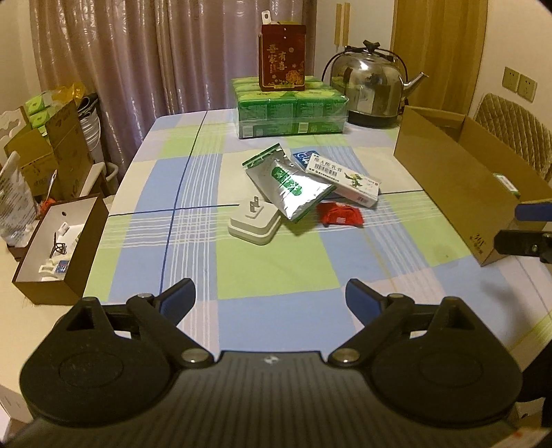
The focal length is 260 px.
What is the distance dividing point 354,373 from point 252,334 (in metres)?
0.22

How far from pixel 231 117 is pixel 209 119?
6.3 centimetres

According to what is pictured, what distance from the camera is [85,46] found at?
0.96 m

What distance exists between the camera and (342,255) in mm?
335

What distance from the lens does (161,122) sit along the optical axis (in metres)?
0.67

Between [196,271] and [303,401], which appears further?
[196,271]

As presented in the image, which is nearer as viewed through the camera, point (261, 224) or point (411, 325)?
point (411, 325)

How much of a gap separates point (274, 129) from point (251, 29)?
1082mm

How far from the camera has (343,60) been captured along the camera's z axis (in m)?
0.60

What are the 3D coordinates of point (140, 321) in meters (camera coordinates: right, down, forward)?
(-0.045, 0.035, 0.076)

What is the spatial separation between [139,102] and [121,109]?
0.439 ft

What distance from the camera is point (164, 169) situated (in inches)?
19.05

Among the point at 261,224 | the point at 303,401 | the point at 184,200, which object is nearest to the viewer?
the point at 303,401

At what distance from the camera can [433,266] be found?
0.32 metres

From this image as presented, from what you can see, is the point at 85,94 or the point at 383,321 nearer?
the point at 383,321

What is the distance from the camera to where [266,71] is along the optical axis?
0.53 m

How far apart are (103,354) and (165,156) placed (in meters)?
0.54

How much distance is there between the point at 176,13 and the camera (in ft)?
3.30

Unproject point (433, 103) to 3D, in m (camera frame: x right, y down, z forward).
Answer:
(0.642, -0.464, 0.796)

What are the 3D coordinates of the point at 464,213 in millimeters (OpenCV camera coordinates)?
(318, -12, 337)

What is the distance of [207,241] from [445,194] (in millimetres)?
409

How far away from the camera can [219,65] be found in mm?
1315

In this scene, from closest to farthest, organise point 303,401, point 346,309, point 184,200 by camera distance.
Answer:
point 303,401 → point 346,309 → point 184,200
